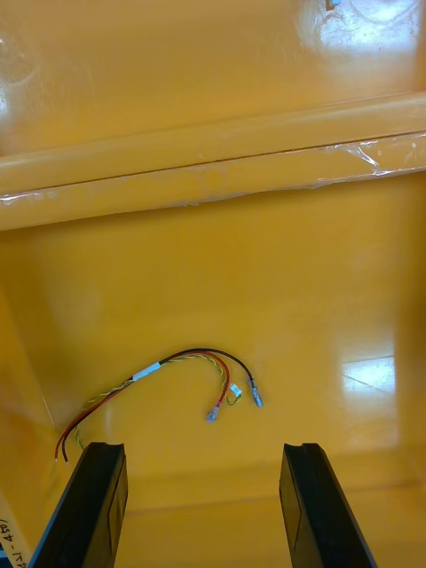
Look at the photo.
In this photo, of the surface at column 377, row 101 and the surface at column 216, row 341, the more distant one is the surface at column 216, row 341.
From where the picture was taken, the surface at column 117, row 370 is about 10.2 inches away.
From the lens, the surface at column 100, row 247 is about 9.0 inches away.
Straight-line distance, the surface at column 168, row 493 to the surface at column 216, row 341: 6.1 inches.
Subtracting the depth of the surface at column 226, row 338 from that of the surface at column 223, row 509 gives 1.8 inches.
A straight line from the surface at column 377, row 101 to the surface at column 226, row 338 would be 6.6 inches long.
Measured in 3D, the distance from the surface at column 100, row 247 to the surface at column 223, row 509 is 9.6 inches.
